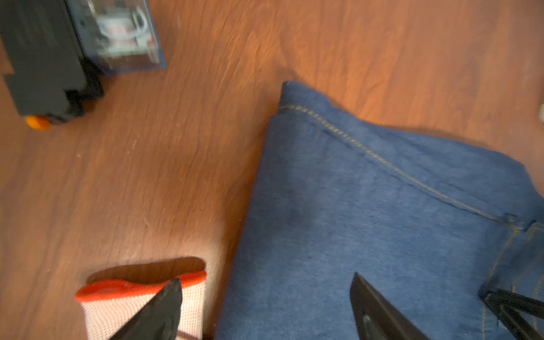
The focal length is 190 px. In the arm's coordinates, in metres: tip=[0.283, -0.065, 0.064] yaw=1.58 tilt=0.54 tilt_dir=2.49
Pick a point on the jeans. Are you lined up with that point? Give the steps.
Jeans: pixel (420, 211)
Spot straight below the gripper: (244, 251)
Error right in the image ≈ 0.191 m
Error up in the image ≈ 0.010 m
Image right, in the arm's axes = (cos(yaw), sin(yaw)) = (cos(1.58), sin(1.58)) = (-0.009, 1.000)
Image up, in the arm's axes = (-sin(yaw), cos(yaw)) = (-1.000, -0.009)
Move = error right × image right + error up × image up = 0.191 × (-0.009, 1.000) + 0.010 × (-1.000, -0.009) = (-0.012, 0.191) m
New position = tip + move = (0.283, -0.065) + (-0.012, 0.191) = (0.271, 0.126) m
Length of the move = √((-0.012)² + 0.191²) = 0.191 m
Lined up (within 0.02 m)? 0.191 ≥ 0.02, so no
